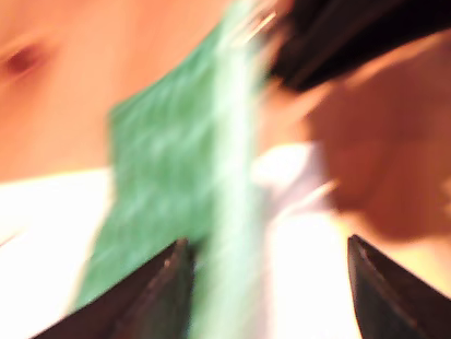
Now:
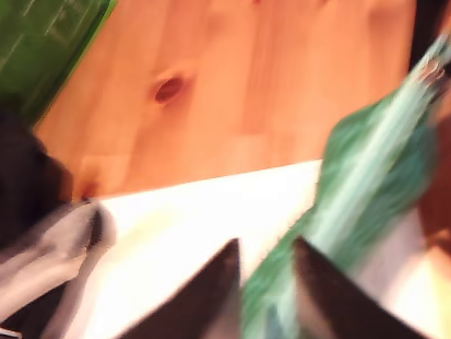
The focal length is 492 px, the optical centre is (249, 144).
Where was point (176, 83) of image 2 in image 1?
[33, 53]
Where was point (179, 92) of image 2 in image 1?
[37, 64]
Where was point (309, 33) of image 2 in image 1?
[200, 10]
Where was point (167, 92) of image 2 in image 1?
[21, 63]
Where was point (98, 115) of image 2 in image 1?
out of view
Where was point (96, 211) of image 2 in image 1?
out of view
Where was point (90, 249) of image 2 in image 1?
out of view
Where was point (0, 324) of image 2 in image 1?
out of view
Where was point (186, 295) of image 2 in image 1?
on the gripper
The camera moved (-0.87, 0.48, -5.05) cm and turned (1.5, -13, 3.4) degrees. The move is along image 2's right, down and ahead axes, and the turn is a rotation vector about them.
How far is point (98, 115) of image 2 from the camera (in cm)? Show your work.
Match in image 1: out of view, so can't triangulate
Depth by eye ≈ 43.0 cm
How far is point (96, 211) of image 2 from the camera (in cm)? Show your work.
Match in image 1: out of view, so can't triangulate
Depth by eye ≈ 37.0 cm
